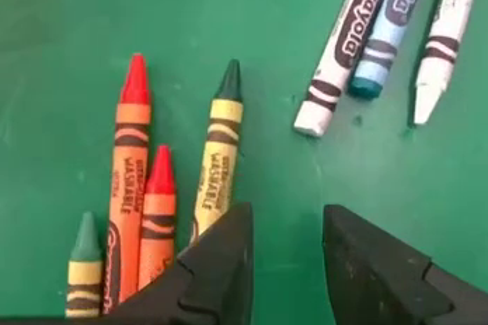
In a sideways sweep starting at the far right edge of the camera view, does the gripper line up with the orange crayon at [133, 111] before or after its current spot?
after
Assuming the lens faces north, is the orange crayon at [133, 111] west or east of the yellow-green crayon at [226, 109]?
west
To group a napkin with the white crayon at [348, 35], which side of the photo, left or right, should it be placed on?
right
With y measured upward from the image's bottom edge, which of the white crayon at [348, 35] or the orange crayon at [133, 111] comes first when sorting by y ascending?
the orange crayon
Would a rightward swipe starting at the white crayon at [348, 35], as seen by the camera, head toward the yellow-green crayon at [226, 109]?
no
